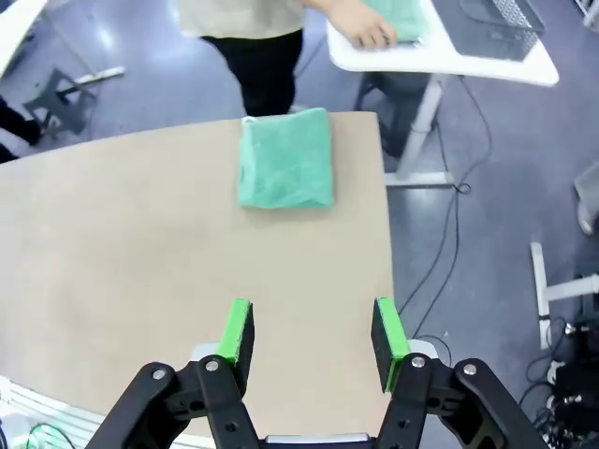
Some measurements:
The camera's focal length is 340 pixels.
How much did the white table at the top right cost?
Can't tell from the photo
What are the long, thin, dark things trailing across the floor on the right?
They are cables.
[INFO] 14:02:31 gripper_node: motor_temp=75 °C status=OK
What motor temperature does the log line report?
The log line reports a motor temperature of 75 °C.
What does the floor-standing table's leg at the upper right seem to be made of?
White-painted metal
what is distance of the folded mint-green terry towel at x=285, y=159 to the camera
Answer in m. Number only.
0.593
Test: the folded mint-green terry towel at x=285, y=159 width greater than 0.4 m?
no
